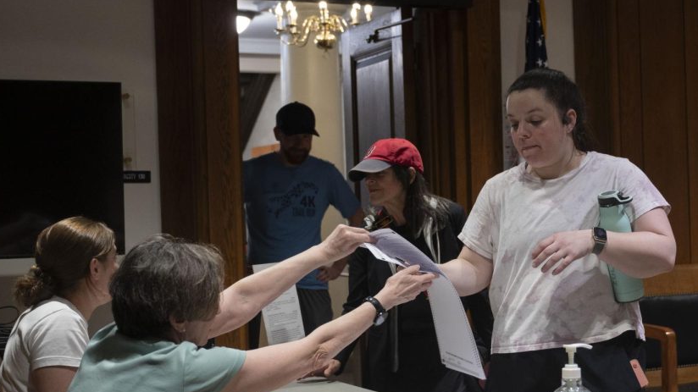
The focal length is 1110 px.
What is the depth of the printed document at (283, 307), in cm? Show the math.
Opposite edges: (270, 263), (286, 342)
Real span ≈ 27.9 cm
Span in pixels = sqrt((286 - 270)^2 + (342 - 263)^2) = 81 px
Depth = focal length * real span / span in pixels = 1110 * 27.9 / 81 = 382.3 cm
